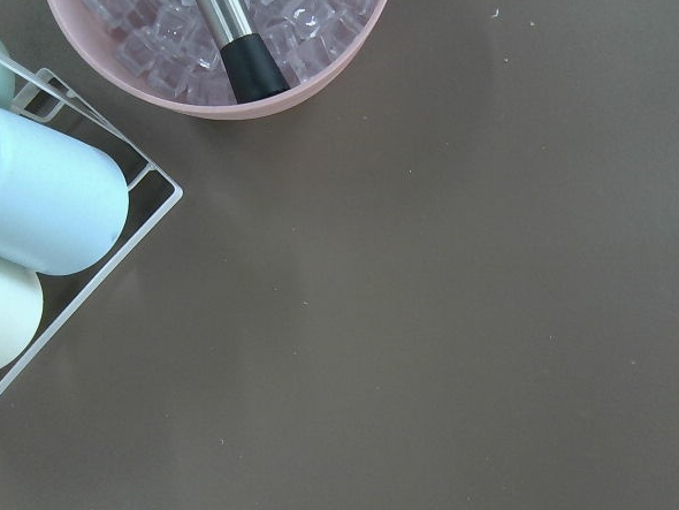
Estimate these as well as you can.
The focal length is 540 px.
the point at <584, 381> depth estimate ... 368 mm
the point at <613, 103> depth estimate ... 378 mm
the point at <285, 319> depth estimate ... 371 mm
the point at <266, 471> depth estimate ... 365 mm
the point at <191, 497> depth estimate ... 364 mm
